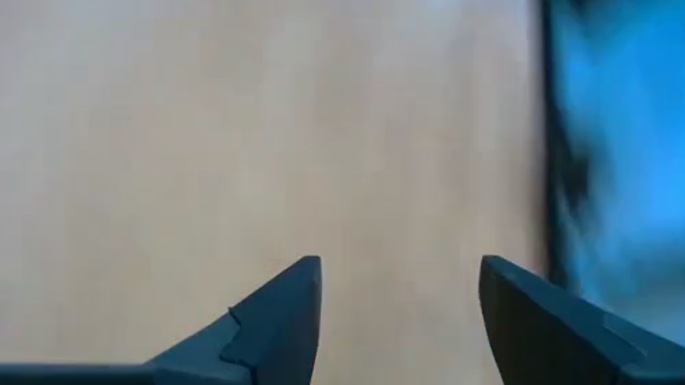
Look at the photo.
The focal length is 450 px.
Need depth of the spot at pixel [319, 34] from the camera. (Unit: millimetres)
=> 458 millimetres.
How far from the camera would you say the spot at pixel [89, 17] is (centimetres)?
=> 39.3 centimetres.
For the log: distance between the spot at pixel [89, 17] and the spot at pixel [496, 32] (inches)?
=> 17.3 inches.
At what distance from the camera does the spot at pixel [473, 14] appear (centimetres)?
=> 54.1 centimetres.
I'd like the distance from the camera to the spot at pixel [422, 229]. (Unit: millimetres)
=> 405 millimetres.
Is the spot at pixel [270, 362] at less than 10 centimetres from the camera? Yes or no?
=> Yes.
